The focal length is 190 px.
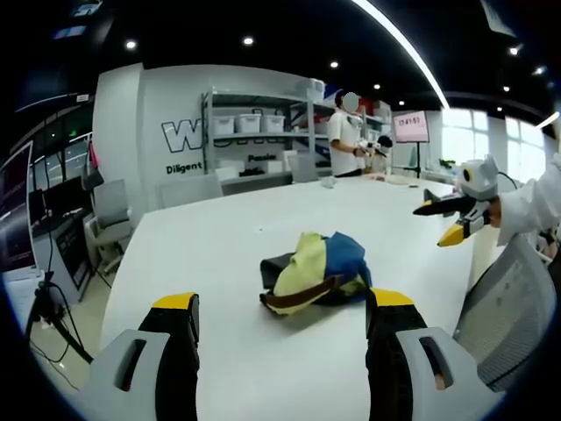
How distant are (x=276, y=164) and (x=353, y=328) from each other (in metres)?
2.563

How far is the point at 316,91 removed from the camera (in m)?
2.584

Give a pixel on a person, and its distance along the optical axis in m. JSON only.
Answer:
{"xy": [344, 136], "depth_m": 1.630}

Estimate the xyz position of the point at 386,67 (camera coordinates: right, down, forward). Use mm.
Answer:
(2278, -3178, 2767)

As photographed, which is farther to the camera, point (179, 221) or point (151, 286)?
point (179, 221)

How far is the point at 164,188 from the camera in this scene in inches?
38.27

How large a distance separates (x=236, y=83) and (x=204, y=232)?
2.903 m

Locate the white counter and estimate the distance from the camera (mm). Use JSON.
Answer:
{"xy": [219, 246], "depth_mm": 505}

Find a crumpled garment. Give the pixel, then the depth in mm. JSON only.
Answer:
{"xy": [317, 270], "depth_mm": 286}

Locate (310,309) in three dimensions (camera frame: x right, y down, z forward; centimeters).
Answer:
(4.4, 16.6, 27.8)

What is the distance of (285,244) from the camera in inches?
19.98

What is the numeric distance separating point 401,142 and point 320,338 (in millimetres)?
2401

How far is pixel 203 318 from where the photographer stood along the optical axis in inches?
9.96

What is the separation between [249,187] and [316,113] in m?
1.932

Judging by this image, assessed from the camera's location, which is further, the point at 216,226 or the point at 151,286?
the point at 216,226

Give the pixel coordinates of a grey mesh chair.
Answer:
(504,307)

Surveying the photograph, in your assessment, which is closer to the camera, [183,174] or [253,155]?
[183,174]

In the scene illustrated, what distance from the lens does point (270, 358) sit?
0.622 ft

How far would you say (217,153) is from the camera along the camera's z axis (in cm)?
262.5

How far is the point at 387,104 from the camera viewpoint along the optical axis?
426.1cm

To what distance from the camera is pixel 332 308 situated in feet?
0.900
